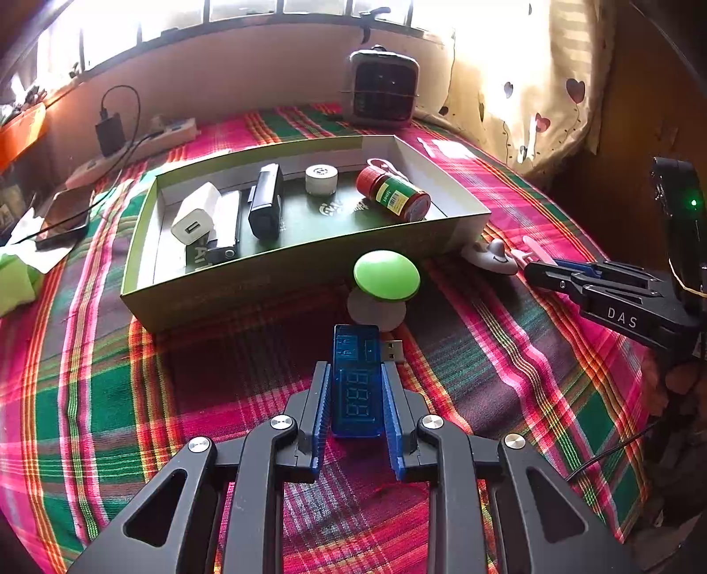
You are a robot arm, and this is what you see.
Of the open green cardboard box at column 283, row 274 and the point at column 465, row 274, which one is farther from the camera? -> point at column 465, row 274
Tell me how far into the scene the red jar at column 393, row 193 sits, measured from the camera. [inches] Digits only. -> 7.3
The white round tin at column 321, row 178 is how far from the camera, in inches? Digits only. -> 8.1
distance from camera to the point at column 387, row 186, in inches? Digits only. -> 7.4
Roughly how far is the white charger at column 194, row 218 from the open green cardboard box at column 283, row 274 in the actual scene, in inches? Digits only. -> 3.3
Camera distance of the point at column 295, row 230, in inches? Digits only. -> 7.4
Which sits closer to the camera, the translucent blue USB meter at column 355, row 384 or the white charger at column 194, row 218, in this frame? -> translucent blue USB meter
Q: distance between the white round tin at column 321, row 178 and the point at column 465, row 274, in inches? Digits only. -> 5.3
